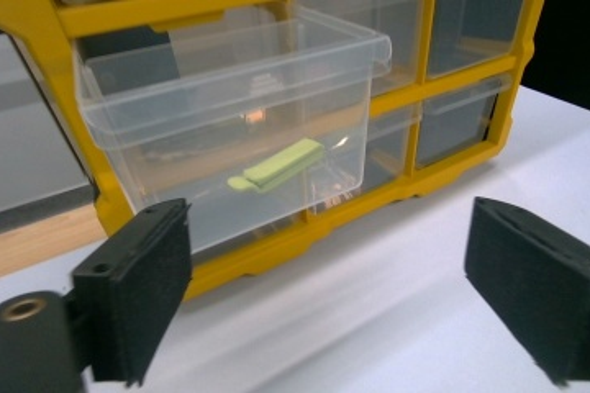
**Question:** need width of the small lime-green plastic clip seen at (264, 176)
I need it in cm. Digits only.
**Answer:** 1.3

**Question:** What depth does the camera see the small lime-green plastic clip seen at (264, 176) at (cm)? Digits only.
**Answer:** 16.4

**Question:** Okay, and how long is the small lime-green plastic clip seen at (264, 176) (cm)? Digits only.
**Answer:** 4.4

